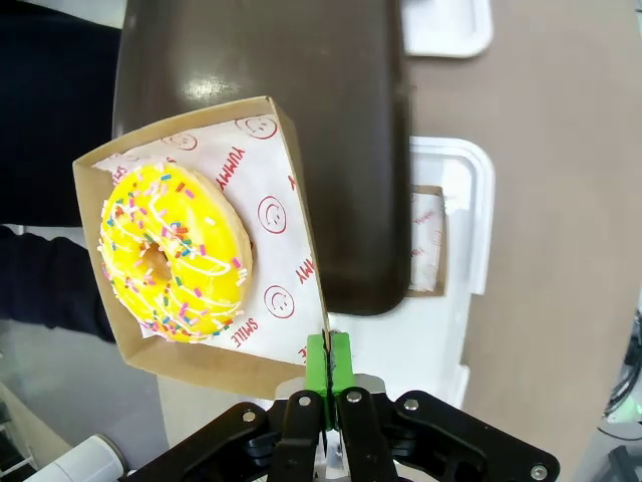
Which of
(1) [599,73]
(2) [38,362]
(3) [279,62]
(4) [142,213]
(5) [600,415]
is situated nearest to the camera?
(4) [142,213]

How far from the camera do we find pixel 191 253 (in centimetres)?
15.2

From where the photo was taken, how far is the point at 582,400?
0.401 m

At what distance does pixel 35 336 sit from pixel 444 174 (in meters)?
3.372

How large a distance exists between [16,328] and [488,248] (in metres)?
3.837

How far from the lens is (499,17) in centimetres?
37.0

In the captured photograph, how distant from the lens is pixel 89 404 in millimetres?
2211

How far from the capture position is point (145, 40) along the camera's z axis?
0.278 meters

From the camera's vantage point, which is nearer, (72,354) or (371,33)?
(371,33)

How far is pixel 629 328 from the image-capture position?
368mm

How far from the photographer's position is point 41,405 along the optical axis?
259.9 cm

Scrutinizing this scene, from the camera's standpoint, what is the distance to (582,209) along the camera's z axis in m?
0.376

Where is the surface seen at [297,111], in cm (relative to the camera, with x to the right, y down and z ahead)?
(-1.6, -9.1, 23.5)

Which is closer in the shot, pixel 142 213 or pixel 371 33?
pixel 142 213

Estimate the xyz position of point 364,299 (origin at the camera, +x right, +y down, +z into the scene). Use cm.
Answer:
(2.8, 3.4, 23.1)

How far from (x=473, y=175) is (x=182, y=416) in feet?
6.639

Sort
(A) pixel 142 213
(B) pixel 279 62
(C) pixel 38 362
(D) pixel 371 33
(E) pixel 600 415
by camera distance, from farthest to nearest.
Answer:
(C) pixel 38 362 > (E) pixel 600 415 > (B) pixel 279 62 > (D) pixel 371 33 > (A) pixel 142 213

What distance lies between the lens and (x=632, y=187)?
346 millimetres

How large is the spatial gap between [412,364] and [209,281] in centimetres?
38.1

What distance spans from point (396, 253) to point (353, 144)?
74mm

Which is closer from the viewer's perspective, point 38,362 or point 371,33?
point 371,33

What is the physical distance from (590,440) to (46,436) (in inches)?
176.32

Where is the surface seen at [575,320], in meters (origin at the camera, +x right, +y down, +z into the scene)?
(0.340, 0.099, 0.395)
